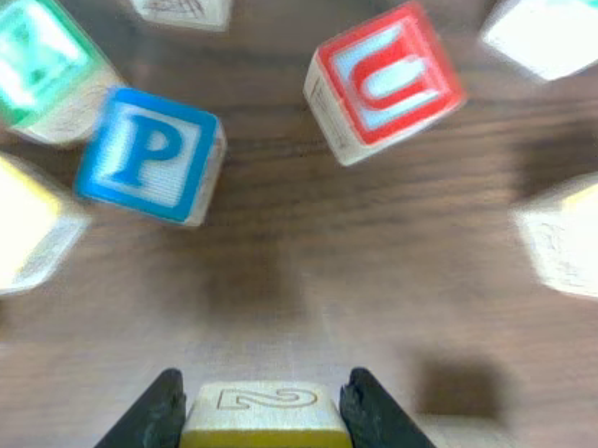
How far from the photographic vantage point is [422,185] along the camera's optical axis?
15.8cm

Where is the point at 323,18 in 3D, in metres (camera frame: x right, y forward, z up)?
(0.008, 0.157, 0.068)

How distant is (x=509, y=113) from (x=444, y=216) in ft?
0.134

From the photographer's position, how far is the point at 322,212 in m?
0.154

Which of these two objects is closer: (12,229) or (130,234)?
(12,229)

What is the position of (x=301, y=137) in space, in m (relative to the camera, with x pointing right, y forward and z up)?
(0.001, 0.155, 0.028)

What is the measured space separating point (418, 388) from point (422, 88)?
0.093 meters

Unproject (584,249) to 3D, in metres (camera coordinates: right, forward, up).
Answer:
(0.077, 0.134, -0.007)

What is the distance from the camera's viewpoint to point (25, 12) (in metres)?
0.119

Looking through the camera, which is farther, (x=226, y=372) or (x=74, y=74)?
(x=226, y=372)

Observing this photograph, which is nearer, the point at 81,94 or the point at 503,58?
the point at 81,94

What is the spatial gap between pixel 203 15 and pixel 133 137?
0.050 m

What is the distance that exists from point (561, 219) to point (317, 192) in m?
0.070

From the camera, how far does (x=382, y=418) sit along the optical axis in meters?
0.071

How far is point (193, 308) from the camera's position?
5.86 inches

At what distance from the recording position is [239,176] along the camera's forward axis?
152 mm

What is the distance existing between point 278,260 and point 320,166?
0.033 meters

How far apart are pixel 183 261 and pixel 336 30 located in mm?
91

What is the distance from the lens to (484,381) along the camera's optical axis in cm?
15.7

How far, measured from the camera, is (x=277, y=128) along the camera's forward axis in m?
0.154

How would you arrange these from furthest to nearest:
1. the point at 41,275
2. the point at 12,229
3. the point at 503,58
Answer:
the point at 503,58 → the point at 41,275 → the point at 12,229

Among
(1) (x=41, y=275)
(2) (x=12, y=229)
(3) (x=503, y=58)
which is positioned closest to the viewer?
(2) (x=12, y=229)

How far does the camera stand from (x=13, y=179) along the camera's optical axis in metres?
0.116
